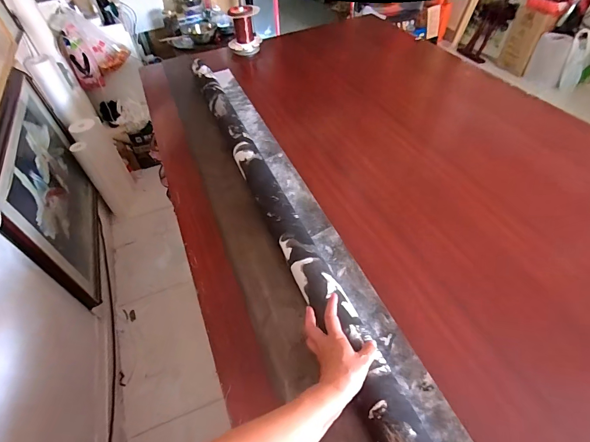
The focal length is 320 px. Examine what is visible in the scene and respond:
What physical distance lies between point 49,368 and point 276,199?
85.9cm

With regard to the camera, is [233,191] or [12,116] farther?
[12,116]

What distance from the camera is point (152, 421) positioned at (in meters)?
1.295

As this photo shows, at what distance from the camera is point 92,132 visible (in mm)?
1758

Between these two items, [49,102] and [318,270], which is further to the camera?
[49,102]

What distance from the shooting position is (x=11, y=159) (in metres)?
1.075

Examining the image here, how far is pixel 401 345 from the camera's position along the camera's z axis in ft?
1.889

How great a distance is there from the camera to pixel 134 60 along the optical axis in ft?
6.540

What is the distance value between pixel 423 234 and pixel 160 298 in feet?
5.478

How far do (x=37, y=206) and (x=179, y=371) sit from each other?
909 millimetres

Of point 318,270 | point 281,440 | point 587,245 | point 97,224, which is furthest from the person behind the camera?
point 97,224

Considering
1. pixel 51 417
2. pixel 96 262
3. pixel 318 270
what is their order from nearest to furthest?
1. pixel 318 270
2. pixel 51 417
3. pixel 96 262

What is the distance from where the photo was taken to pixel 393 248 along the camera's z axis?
2.457 feet

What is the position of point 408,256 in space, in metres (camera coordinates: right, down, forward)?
(0.251, 0.079, 0.729)

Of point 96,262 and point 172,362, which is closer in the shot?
point 172,362

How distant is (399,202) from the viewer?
0.860 metres

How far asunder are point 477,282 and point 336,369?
0.388m

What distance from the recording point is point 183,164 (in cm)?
97.3

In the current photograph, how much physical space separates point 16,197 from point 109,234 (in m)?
0.837

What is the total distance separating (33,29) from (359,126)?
5.850 ft

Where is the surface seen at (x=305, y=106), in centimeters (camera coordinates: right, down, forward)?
(3.8, -43.7, 125.6)

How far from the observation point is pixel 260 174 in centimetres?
83.8

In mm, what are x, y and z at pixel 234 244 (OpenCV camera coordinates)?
(-147, 57, 774)
